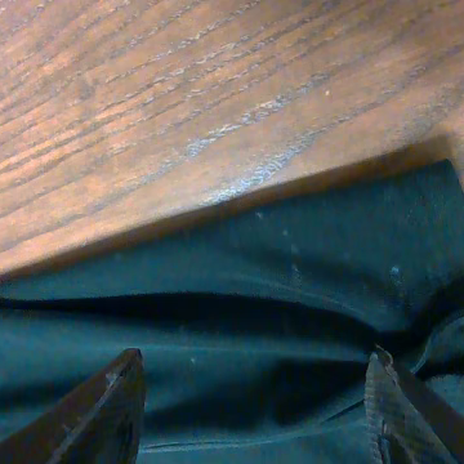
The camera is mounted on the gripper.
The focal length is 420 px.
> What's the approach distance from the fingertips to the dark fabric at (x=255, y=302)? (in cm)
Moving straight along its axis, the tool tip reaches the level of the dark fabric after 10 cm.
